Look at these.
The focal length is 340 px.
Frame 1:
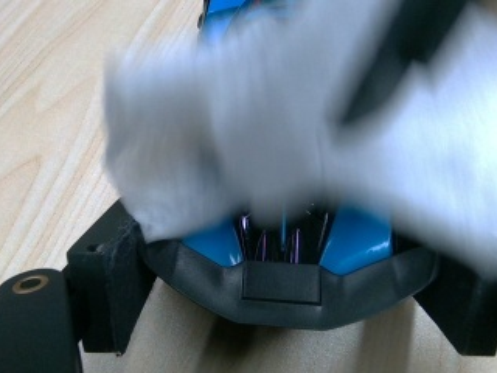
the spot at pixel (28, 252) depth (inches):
5
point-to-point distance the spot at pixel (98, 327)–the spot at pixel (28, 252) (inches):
3
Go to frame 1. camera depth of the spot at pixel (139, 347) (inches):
4
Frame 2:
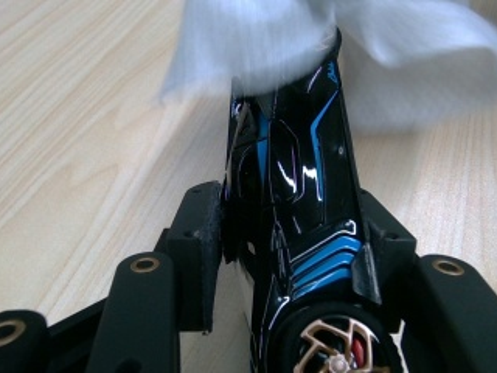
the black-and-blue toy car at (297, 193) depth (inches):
3
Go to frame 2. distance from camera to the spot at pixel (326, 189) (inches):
3
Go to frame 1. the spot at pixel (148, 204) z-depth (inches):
3
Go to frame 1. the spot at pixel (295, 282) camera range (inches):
3
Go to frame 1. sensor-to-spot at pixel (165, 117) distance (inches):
3
